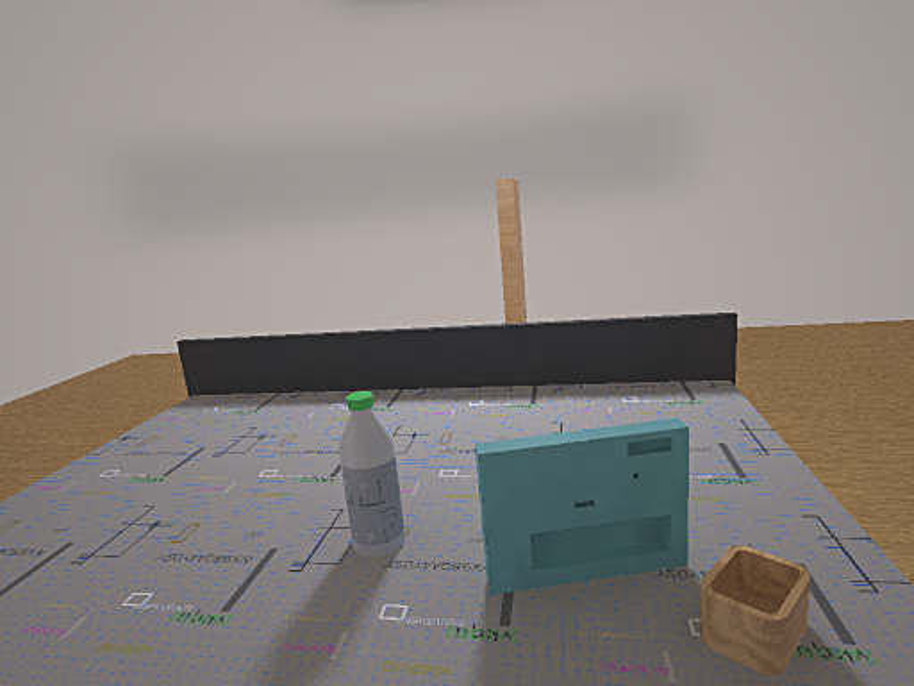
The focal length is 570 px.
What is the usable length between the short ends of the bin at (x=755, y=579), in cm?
7.5 cm
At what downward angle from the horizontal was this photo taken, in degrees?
14 degrees
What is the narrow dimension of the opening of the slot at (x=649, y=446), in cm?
1.5 cm
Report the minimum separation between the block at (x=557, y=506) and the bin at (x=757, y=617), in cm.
5.3 cm
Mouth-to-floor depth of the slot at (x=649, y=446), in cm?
1.3 cm
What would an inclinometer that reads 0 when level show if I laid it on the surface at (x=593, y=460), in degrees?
90 degrees
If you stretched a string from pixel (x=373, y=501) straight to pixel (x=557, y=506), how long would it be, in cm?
21.5 cm
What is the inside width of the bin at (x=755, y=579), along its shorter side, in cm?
5.5 cm
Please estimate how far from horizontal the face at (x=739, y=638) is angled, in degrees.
90 degrees
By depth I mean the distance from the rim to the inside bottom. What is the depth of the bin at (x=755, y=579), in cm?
4.6 cm
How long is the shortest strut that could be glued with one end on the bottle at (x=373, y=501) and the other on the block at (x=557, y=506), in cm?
12.5 cm
